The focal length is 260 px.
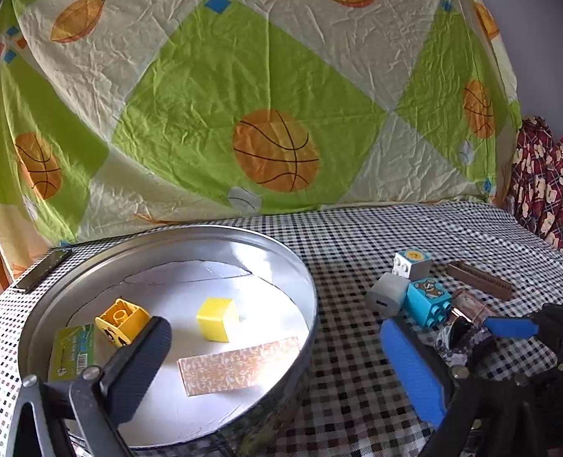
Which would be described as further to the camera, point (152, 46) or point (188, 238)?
point (152, 46)

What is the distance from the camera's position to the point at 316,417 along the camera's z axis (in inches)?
5.42

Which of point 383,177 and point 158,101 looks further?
point 383,177

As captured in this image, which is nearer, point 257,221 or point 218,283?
point 218,283

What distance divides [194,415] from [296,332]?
0.113 meters

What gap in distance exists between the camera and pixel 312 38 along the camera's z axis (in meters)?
0.372

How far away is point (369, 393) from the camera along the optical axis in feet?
0.498

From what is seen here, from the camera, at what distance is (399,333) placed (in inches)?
3.53

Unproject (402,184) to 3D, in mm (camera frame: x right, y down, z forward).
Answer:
(268, -102, 516)

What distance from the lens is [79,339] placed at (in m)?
0.159

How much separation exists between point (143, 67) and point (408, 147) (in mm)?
548

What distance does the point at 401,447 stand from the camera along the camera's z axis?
10.4 cm

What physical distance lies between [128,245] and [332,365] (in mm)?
270

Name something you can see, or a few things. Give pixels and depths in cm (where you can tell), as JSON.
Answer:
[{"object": "orange patterned flat box", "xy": [241, 365], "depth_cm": 13.6}, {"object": "yellow cube", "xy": [218, 319], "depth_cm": 19.1}, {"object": "green packet", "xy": [73, 353], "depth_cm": 14.2}, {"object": "yellow face brick", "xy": [123, 326], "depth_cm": 16.5}, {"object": "round metal cookie tin", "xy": [307, 294]}]

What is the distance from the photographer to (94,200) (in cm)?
41.7

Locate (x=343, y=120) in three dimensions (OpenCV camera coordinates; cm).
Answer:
(11.7, -20.5, 44.2)

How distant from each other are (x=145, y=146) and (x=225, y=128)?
153 mm

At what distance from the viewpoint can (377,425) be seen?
12.5cm
